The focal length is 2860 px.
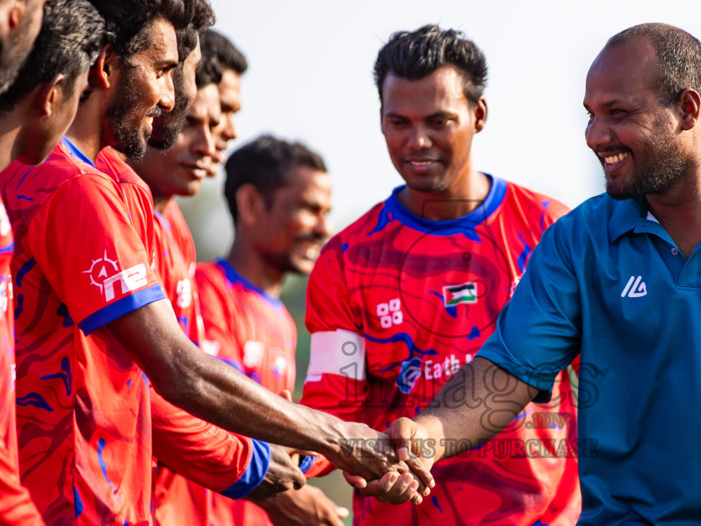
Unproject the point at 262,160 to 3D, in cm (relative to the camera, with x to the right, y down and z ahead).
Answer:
(-49, -57, 1597)

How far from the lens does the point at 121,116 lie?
8.70 metres

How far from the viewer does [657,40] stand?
8963 millimetres

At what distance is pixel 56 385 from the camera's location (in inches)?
316

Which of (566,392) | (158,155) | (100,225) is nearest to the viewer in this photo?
(100,225)

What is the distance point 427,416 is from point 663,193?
1131mm

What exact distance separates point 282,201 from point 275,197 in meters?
0.06

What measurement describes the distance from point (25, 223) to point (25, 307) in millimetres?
240

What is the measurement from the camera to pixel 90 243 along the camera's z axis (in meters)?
7.95

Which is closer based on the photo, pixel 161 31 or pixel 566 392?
pixel 161 31

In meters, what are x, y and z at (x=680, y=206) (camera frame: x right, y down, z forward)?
(1.02, -0.17, 8.79)

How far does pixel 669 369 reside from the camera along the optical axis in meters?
8.36

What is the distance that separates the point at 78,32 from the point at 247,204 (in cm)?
767

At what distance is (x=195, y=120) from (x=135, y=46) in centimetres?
448

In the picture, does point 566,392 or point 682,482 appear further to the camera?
point 566,392

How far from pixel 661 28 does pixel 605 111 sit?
13.7 inches

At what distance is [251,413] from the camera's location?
8.64m

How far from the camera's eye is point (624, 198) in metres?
8.82

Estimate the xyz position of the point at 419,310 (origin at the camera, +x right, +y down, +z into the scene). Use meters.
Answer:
(0.26, 0.18, 10.68)

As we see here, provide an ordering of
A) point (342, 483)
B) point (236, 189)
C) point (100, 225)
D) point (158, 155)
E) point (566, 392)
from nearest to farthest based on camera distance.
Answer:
1. point (100, 225)
2. point (566, 392)
3. point (158, 155)
4. point (236, 189)
5. point (342, 483)

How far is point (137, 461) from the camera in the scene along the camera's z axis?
8.31m

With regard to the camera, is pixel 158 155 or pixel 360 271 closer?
pixel 360 271

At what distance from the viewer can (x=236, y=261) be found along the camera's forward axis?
15.3 metres
